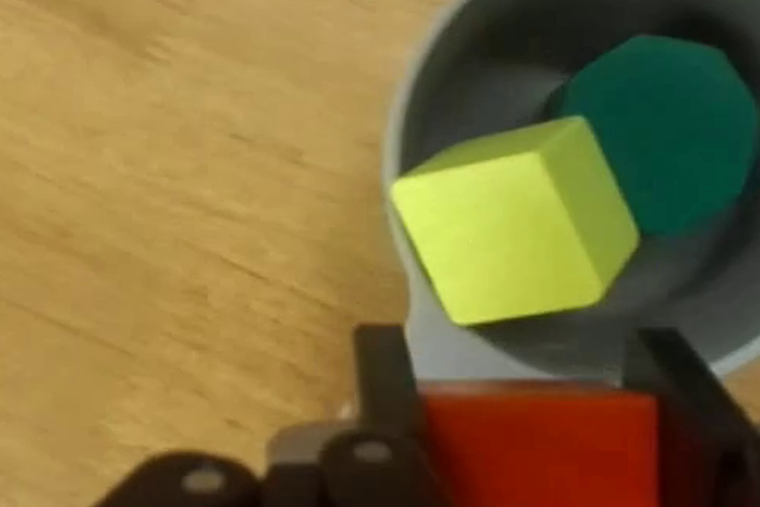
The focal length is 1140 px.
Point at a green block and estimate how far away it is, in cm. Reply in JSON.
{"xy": [515, 215], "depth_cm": 19.5}
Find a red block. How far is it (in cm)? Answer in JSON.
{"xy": [543, 453], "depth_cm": 15.1}
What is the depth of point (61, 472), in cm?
27.8
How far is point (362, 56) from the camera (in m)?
0.265
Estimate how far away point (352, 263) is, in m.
0.269
